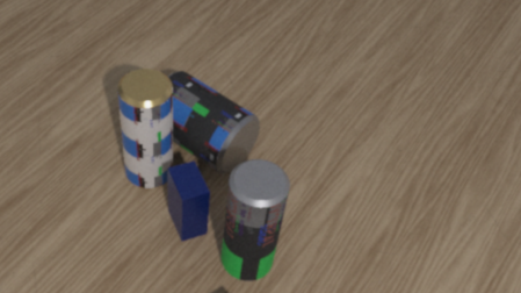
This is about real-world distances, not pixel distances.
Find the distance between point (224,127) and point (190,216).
104 mm

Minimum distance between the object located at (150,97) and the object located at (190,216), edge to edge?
31 mm

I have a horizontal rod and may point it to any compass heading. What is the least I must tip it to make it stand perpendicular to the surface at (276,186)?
89 deg

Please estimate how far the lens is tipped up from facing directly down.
42 deg

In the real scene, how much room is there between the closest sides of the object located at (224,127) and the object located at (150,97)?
8 mm

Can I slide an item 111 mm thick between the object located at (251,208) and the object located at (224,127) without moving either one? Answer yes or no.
No

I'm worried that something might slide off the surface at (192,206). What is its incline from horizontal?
90 deg

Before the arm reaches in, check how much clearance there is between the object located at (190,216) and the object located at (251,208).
25 mm

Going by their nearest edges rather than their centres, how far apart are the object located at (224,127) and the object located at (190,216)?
35 mm

